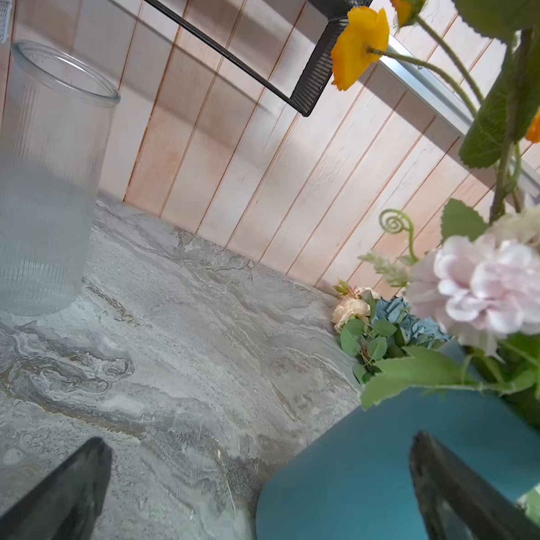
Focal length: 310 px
### Which side of the green leaf near [496, 14] is the vase near [61, 100] not on, left or right?
1: left
2: right
2

### Suppose the green leaf near [496, 14] is rotated so it points at the vase near [61, 100]. Does it then point left or right in the camera's view?
1: left
2: right
1

